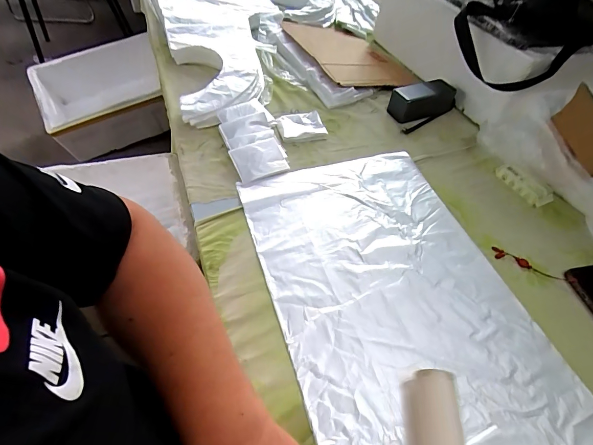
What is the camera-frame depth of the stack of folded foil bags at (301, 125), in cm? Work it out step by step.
Edges: (278, 132), (324, 125)
Physical size across the view ≈ 8.9 cm
Apparent size = √((324 - 278)² + (132 - 125)²) = 47 px
Focal length ≈ 330 px
Depth = focal length × physical size / apparent size = 330 × 8.9 / 47 = 62.5 cm
